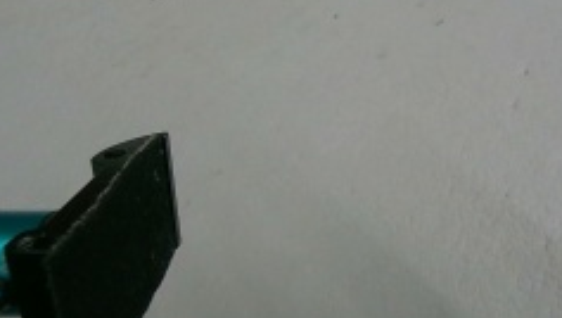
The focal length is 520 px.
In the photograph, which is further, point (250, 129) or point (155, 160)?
point (250, 129)

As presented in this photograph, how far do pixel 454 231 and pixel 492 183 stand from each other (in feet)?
0.074

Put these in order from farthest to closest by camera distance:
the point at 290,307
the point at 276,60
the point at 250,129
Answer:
the point at 276,60 > the point at 250,129 > the point at 290,307

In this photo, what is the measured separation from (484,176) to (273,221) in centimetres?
6.9

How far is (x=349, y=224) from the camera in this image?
6.16 inches

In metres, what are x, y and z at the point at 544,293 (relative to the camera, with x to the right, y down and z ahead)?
(0.072, 0.037, 0.136)

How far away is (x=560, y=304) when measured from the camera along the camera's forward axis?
0.438 ft

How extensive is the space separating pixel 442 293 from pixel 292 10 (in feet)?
0.456

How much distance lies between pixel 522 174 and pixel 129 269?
0.127 m

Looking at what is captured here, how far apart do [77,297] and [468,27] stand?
0.187 metres

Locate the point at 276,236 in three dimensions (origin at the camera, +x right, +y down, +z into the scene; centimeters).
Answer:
(-0.1, 2.3, 15.7)

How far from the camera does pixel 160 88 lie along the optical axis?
0.665 ft

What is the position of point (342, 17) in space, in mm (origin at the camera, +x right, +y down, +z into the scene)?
(27, -61, 219)

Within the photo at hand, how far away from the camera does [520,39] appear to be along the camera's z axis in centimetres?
19.9

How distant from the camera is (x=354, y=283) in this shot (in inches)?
5.71

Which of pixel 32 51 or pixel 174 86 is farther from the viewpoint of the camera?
pixel 32 51

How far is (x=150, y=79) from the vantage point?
20.7cm

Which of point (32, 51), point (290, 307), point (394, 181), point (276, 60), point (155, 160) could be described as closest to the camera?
point (155, 160)

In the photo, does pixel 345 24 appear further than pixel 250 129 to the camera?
Yes

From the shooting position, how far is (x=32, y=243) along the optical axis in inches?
2.68

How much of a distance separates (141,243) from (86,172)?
10.2 cm

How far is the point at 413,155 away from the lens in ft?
0.557

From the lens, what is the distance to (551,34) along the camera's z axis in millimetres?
199
